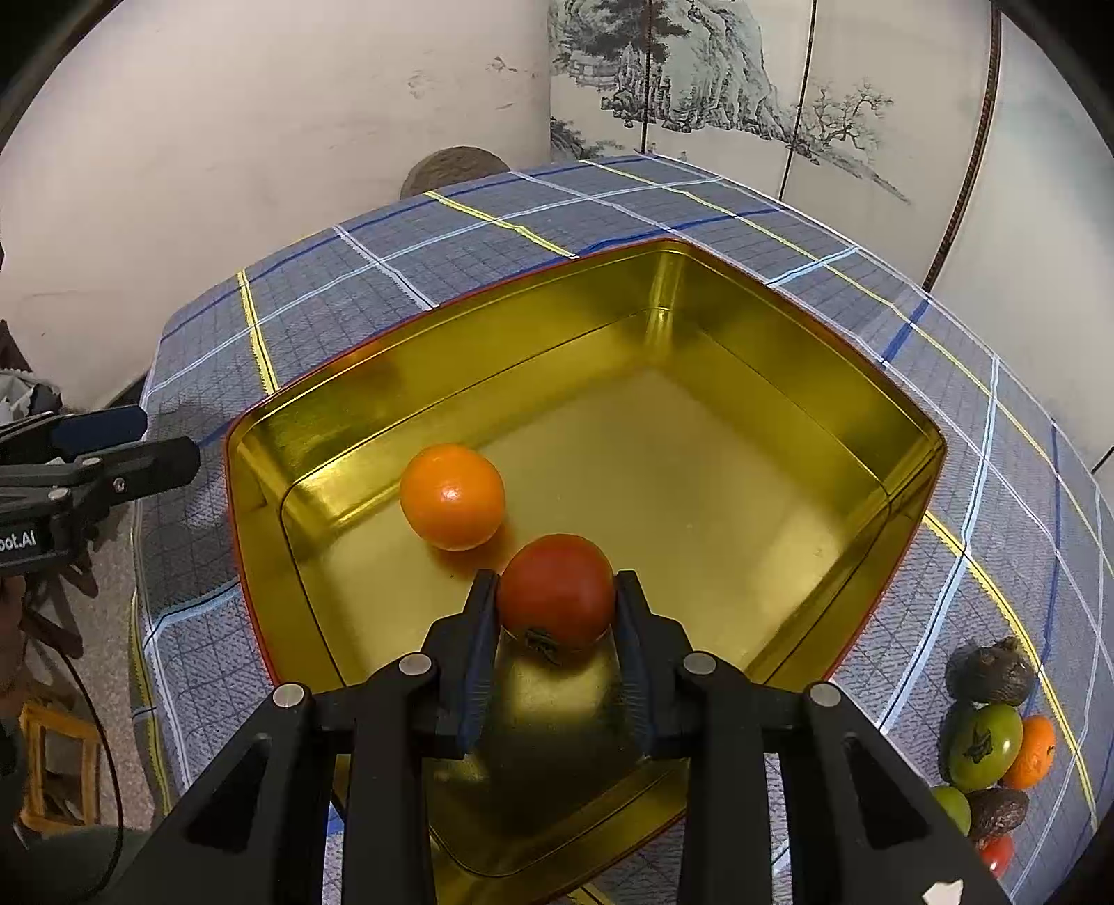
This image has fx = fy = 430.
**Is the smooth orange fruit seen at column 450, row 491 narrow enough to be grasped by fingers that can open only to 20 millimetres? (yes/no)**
No

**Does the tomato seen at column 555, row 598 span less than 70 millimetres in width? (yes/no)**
Yes

